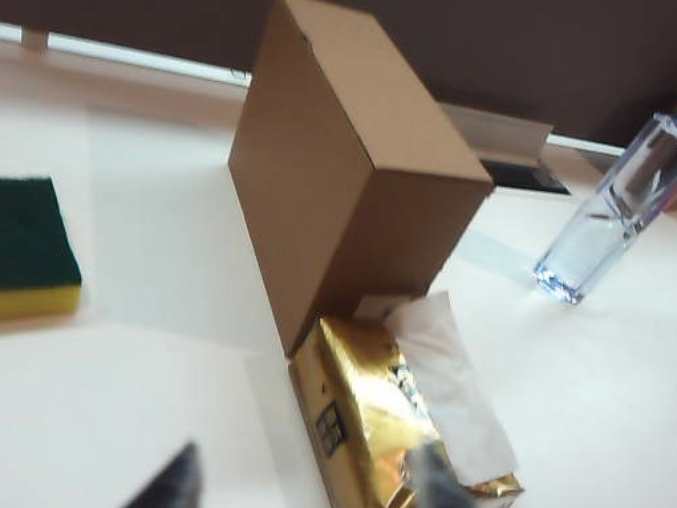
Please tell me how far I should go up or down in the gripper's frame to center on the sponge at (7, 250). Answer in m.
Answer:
The TCP, moving up or down in the gripper's frame to center on the sponge at (7, 250), needs to go 0.12 m down.
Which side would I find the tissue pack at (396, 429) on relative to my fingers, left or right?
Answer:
Right, as far as I can tell.
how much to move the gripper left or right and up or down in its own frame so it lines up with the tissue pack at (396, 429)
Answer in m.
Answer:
Go 0.02 m to the right and 0.19 m down.
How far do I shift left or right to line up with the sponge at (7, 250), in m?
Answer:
It's 0.22 m to the left.
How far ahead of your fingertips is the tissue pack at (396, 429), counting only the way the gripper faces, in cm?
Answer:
Approx. 19 cm.
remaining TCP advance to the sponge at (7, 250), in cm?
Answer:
The sponge at (7, 250): 25 cm.
